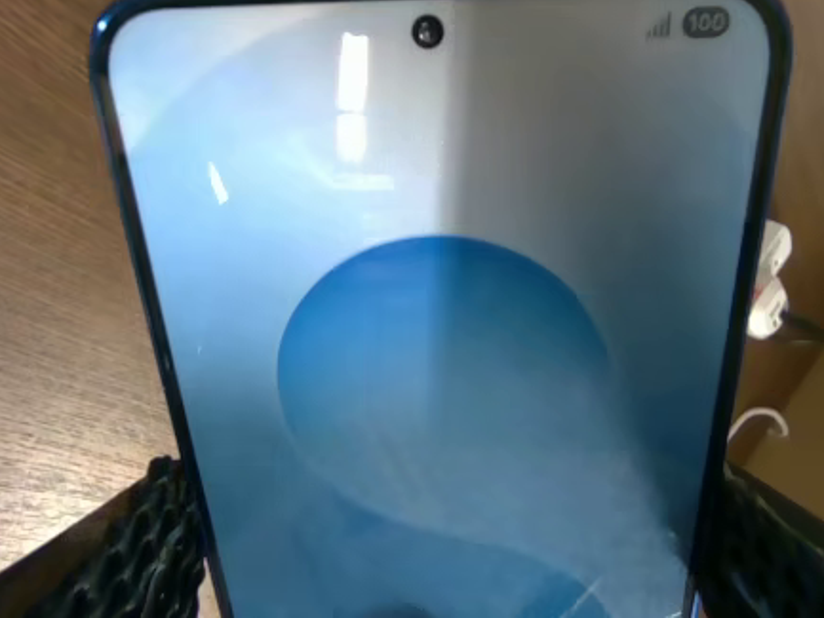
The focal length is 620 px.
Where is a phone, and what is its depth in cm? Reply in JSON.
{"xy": [444, 160], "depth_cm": 7.3}
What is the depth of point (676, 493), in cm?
8.7
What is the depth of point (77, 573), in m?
0.063
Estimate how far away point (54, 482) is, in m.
0.274
